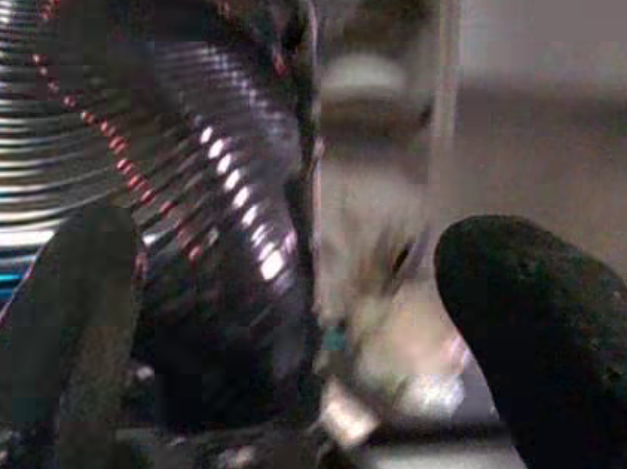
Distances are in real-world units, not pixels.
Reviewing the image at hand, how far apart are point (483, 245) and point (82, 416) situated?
0.194 feet

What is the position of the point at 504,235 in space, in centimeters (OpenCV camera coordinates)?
(2.7, 0.0, 8.9)

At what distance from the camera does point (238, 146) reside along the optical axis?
417mm

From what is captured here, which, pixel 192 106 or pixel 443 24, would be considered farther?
pixel 443 24

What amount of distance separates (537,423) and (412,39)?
931mm

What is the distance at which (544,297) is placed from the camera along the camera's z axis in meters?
0.077

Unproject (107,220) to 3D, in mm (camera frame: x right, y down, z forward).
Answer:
(-31, -2, 89)

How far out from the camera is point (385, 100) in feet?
3.055

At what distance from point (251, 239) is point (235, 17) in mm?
166

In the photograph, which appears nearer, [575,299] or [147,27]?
[575,299]

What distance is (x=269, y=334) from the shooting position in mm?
396

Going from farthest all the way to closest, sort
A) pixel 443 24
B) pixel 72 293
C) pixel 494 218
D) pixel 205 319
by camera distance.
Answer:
1. pixel 443 24
2. pixel 205 319
3. pixel 494 218
4. pixel 72 293

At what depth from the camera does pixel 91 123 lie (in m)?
0.392

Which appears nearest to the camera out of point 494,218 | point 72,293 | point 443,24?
point 72,293

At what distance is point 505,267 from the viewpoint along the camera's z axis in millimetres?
85

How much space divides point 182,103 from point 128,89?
38 millimetres

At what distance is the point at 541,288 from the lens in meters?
0.078

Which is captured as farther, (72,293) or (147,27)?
(147,27)

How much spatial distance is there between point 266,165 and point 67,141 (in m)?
0.136

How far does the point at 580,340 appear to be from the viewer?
0.233 ft

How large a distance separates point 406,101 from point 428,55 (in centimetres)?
8.0

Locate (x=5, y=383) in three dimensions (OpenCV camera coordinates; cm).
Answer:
(-3.1, 1.5, 5.8)

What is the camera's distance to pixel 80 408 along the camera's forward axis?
6.3 cm
